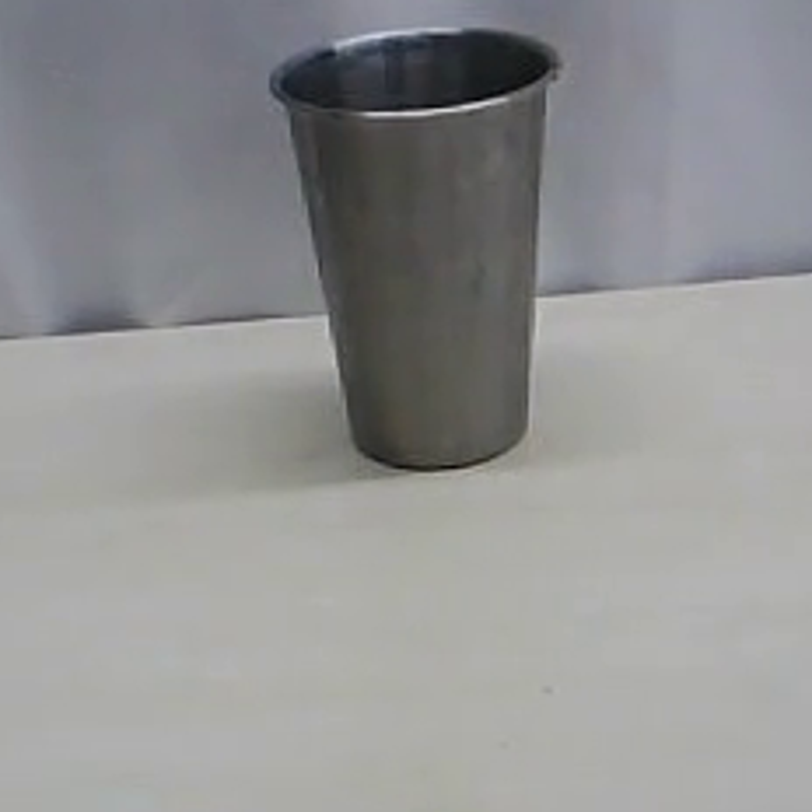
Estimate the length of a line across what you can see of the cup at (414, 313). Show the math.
Physical size ≈ 14.2 cm
Edges: (414, 33), (414, 470)
Size in the image = 470 − 33 = 437 px
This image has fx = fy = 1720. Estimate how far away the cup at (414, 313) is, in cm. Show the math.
Distance from the camera = focal length × physical size / size in the image = 1720 × 14.2 / 437 = 55.9 cm
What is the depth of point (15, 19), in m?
0.624
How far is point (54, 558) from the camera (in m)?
0.548
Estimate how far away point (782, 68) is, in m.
0.645
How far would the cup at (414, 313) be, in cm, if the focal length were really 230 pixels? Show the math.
Distance from the camera = focal length × physical size / size in the image = 230 × 14.2 / 437 = 7.5 cm
